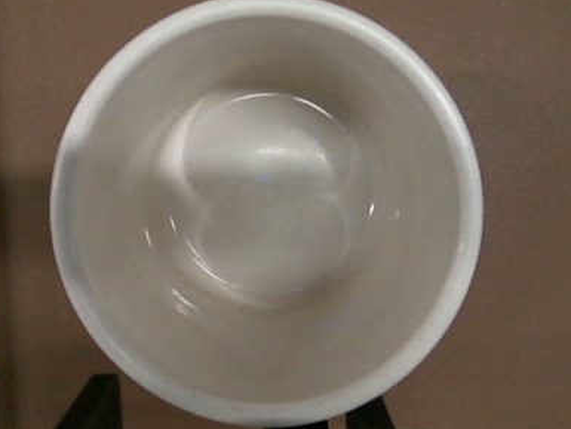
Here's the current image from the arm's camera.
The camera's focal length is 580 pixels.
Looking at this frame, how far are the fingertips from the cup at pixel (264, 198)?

About 72 mm.

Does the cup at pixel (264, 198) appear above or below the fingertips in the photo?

Above.

